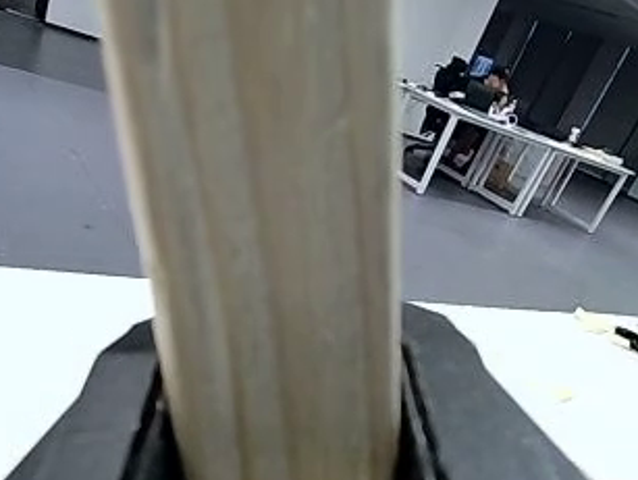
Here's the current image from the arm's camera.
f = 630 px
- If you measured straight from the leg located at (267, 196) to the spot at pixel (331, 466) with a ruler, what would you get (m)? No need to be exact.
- Roughly 0.03 m in a straight line.
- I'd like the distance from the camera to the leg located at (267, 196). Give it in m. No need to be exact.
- Roughly 0.06 m.
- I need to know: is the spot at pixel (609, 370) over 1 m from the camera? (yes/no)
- no
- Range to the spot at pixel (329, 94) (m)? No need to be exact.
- The depth is 0.06 m.
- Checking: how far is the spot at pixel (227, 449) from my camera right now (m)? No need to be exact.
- It's roughly 0.06 m from the lens.
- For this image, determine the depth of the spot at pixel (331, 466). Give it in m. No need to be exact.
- It's about 0.07 m away.
